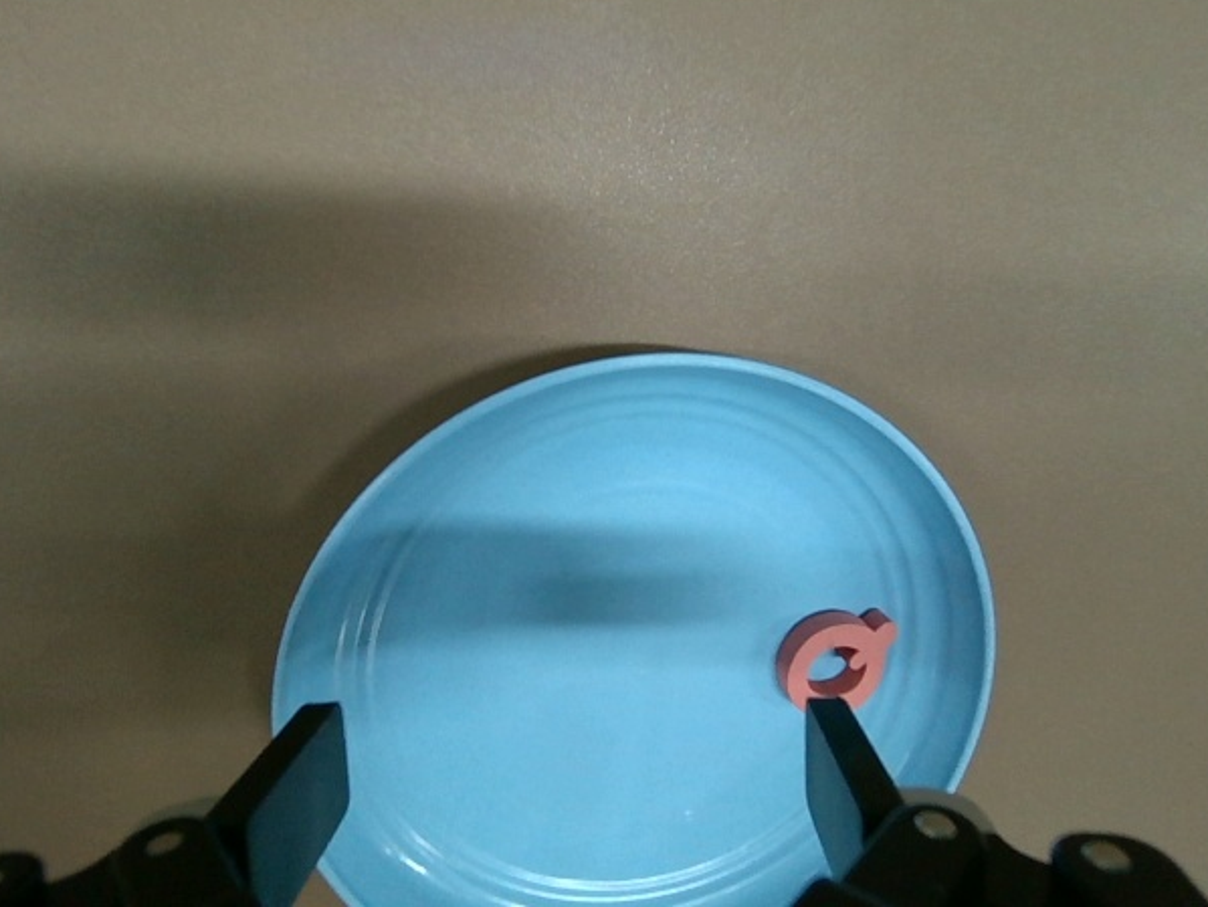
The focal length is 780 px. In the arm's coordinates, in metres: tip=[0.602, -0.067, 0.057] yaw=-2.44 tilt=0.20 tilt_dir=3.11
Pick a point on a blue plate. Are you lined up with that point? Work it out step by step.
Blue plate: at (546, 615)
Spot straight below the gripper: (556, 588)
Gap right in the picture ≈ -0.004 m
Gap up in the picture ≈ -0.009 m
Picture right, in the arm's axes = (cos(yaw), sin(yaw)) = (cos(-2.44), sin(-2.44)) = (-0.764, -0.645)
Picture up, in the arm's axes = (-sin(yaw), cos(yaw)) = (0.645, -0.764)
Move = gap right * picture right + gap up * picture up = -0.004 * (-0.764, -0.645) + (-0.009) * (0.645, -0.764) = (-0.003, 0.009) m
Target = tip + move = (0.602, -0.067) + (-0.003, 0.009) = (0.599, -0.058) m
Distance to move = sqrt((-0.003)^2 + 0.009^2) = 0.009 m
Lined up (within 0.02 m)? 0.009 < 0.02, so yes
